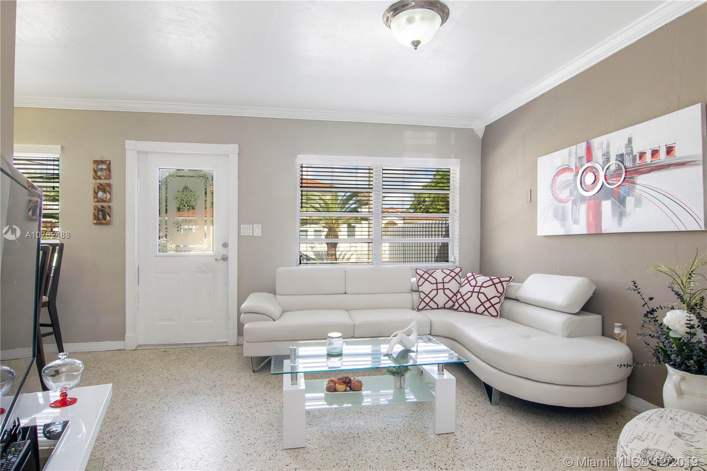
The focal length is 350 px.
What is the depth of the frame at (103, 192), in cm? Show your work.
Edges: (102, 182), (102, 202)
True span ~ 20.6 cm
Apparent span = 202 - 182 = 20 px
Depth = focal length * true span / apparent span = 350 * 20.6 / 20 = 360.5 cm
